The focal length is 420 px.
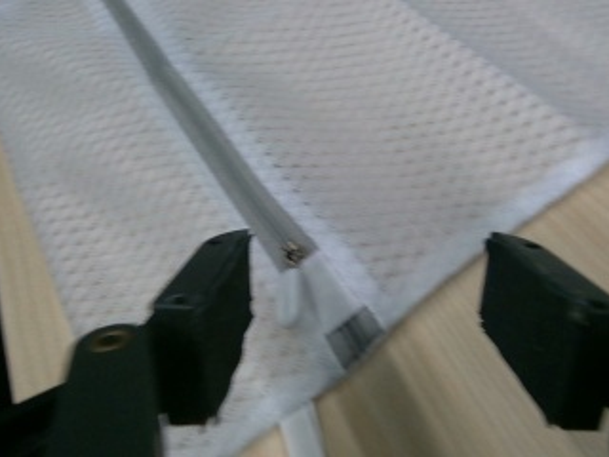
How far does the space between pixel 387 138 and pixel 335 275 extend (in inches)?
2.60

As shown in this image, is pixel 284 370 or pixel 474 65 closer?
pixel 284 370

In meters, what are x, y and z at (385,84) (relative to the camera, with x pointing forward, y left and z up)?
(0.191, -0.038, 0.067)

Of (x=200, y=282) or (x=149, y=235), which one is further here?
(x=149, y=235)

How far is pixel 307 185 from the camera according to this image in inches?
6.70

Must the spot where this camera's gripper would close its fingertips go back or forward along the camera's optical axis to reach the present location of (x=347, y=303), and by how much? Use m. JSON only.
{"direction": "forward", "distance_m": 0.036}

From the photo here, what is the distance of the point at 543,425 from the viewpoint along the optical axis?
0.123 meters

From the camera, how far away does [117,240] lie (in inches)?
6.76

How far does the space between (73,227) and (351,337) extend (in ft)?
0.406

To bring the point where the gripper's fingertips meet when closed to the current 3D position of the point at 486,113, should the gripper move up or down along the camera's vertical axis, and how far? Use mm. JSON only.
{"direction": "up", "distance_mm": 57}

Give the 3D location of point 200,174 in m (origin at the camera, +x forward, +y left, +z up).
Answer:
(0.183, 0.045, 0.024)

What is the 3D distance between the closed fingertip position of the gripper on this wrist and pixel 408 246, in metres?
0.048

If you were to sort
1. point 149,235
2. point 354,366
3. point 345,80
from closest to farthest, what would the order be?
point 354,366, point 149,235, point 345,80

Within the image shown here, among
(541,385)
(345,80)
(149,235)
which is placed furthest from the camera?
(345,80)

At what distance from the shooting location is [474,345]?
5.36 inches

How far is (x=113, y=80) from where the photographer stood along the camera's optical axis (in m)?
0.217

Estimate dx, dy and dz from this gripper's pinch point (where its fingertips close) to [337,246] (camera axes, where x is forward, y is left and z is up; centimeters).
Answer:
(4.6, 0.2, 0.0)

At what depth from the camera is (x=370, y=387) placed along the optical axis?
136mm

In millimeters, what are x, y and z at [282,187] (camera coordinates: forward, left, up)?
(172, 9, 17)

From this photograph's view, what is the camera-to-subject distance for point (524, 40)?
0.191 meters

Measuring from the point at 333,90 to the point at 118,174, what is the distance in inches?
4.09

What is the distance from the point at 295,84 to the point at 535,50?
0.114 metres

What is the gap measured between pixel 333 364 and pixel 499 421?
5.5 centimetres

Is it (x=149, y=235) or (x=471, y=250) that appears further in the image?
(x=149, y=235)

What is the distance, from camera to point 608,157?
159 mm

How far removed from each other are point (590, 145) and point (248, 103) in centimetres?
14.9

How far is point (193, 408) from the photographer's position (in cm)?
7.5
